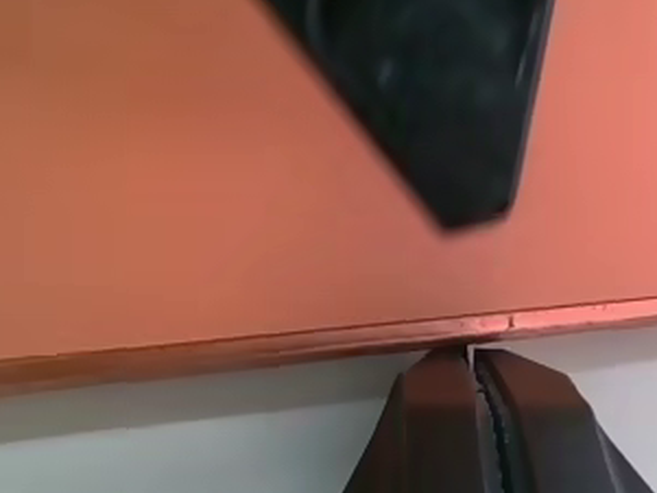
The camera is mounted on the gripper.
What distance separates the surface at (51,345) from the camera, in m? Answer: 0.087m
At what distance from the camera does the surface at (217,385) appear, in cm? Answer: 9.3cm
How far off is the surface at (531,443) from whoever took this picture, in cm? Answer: 6.9cm
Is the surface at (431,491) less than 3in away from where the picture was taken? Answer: yes
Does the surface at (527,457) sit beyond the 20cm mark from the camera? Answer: no
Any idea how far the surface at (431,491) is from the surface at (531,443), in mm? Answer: 10mm
